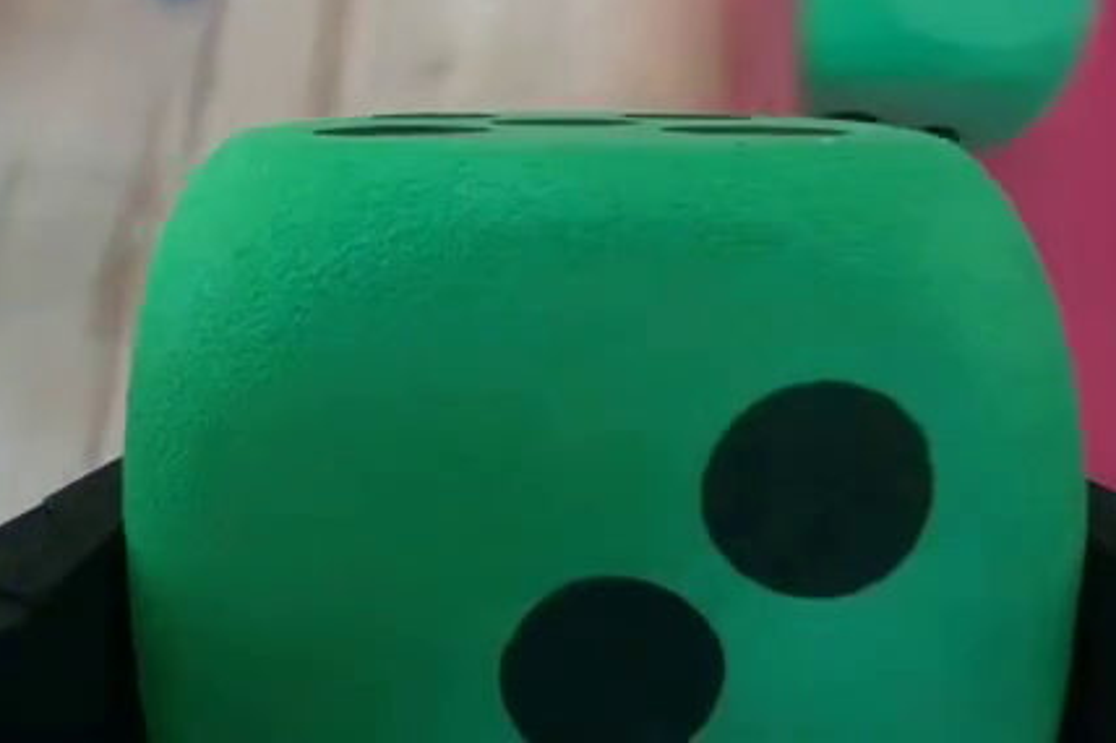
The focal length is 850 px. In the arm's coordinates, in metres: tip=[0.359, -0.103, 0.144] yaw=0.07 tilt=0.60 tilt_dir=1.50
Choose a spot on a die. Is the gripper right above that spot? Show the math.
Die: at (598, 431)
Going straight down, the gripper lands at: (564, 428)
Offset right in the image ≈ -0.006 m (measured parallel to the ground, though from here the point appears right of the landing spot)
Offset up in the image ≈ -0.004 m
Image right, in the arm's axes = (cos(yaw), sin(yaw)) = (cos(0.07), sin(0.07)) = (0.998, 0.070)
Image up, in the arm's axes = (-sin(yaw), cos(yaw)) = (-0.070, 0.998)
Move = offset right × image right + offset up × image up = -0.006 × (0.998, 0.070) + (-0.004) × (-0.070, 0.998) = (-0.006, -0.004) m
New position = tip + move = (0.359, -0.103) + (-0.006, -0.004) = (0.353, -0.107) m
Distance to move = √((-0.006)² + (-0.004)²) = 0.007 m
Lined up (within 0.02 m)? 0.007 < 0.02, so yes
